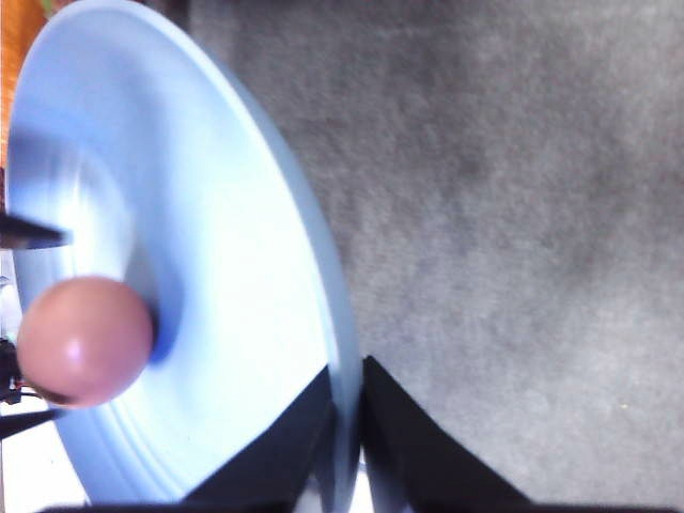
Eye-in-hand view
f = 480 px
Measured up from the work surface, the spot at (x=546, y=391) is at 0.0 cm.
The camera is 17.4 cm above the work surface.
